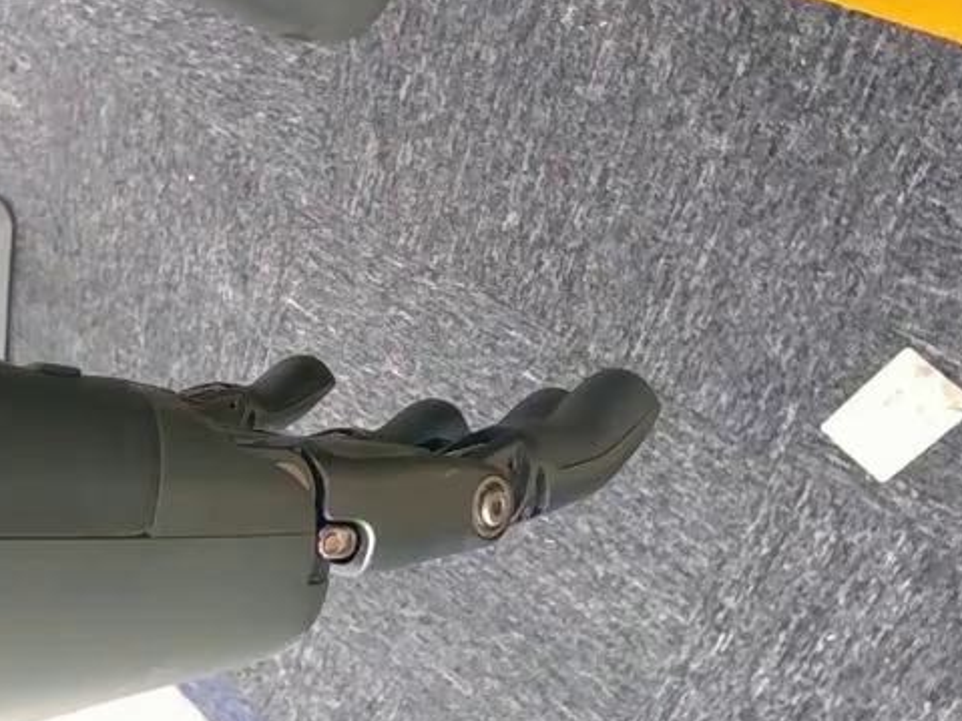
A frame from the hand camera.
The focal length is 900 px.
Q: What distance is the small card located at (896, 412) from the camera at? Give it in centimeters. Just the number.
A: 56.2
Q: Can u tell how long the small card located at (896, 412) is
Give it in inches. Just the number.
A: 3.1
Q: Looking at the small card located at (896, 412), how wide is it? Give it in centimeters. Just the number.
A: 5.2
